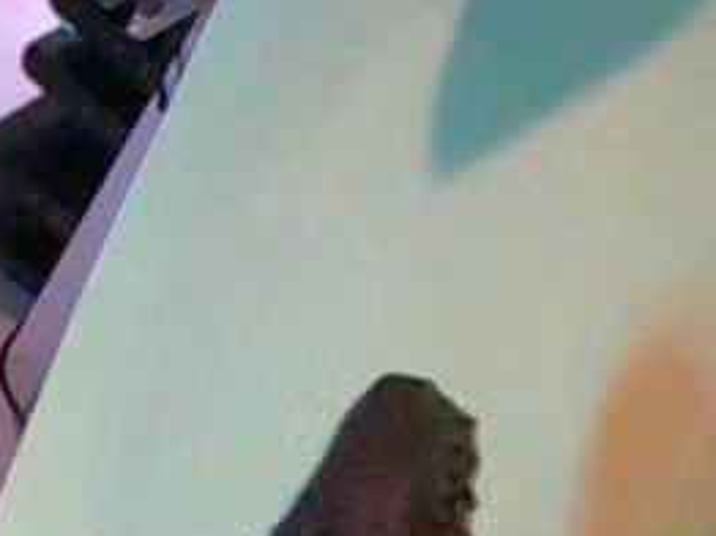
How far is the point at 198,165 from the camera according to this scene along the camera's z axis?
0.265 m

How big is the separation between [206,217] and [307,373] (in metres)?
0.069

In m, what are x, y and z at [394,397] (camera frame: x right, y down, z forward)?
(0.003, 0.011, 0.092)

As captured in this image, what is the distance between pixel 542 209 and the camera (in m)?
0.156

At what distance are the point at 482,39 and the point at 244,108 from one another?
0.082 metres

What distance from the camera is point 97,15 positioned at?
79.1 cm

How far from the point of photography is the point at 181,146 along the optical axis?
27.5cm

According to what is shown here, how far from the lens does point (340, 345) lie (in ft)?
0.629

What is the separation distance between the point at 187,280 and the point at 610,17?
0.124m

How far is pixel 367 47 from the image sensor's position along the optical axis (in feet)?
0.733

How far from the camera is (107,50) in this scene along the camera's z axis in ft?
2.668

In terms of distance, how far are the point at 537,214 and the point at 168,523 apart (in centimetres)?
10.0

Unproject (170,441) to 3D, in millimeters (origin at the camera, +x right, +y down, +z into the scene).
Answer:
(-36, 35, 226)

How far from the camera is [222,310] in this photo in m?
0.233

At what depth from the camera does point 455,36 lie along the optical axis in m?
0.197

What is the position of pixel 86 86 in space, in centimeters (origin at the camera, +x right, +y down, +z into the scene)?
(-19.2, -13.1, 84.9)

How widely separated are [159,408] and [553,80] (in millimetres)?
114
